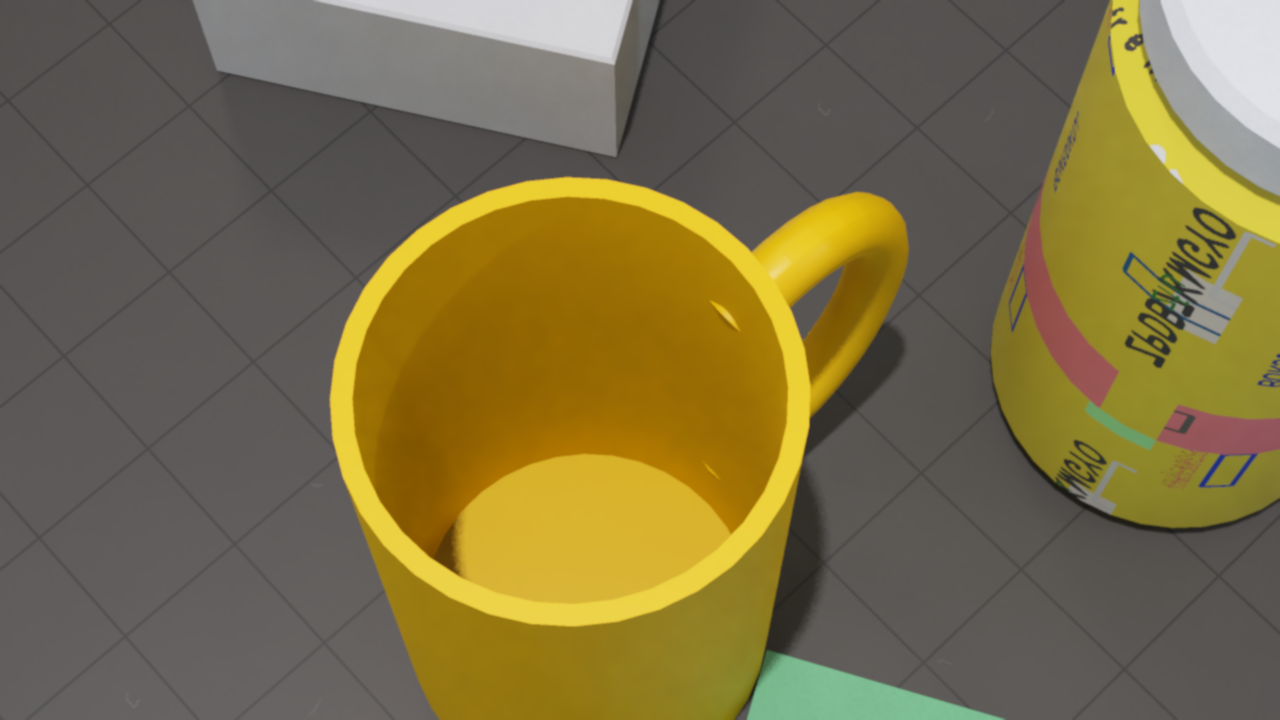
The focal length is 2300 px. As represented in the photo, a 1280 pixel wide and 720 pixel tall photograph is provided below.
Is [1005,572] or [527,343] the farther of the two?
[1005,572]

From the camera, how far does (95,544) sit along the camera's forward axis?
1.392 ft

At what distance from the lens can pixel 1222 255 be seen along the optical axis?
1.051ft

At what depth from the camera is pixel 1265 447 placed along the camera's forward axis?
380 millimetres

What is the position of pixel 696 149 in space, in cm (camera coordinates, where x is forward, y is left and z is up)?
(45.5, -1.1, 4.2)

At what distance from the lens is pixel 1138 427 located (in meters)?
0.38

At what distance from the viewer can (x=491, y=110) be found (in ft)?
1.47

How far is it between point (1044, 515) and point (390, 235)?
136 mm

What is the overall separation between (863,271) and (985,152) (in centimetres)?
9.4

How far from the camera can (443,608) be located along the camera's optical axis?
0.31m

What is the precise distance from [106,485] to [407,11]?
104mm

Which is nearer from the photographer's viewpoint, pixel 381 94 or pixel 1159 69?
pixel 1159 69

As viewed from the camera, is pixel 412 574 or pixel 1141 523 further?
pixel 1141 523

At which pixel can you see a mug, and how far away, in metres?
(595, 439), 0.419 metres

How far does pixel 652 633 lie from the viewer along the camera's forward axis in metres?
0.31

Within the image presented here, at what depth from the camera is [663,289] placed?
1.142 feet

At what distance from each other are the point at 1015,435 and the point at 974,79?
0.257 ft

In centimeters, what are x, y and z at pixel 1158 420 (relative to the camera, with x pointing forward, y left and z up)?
(37.6, -8.5, -1.0)
